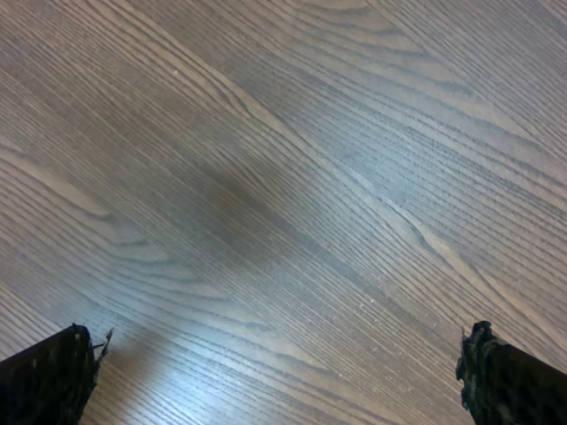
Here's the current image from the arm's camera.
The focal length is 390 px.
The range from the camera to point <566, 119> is 343 mm.
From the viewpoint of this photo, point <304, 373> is 370 mm away.
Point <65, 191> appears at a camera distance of 349 mm.
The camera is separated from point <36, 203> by 350 mm.
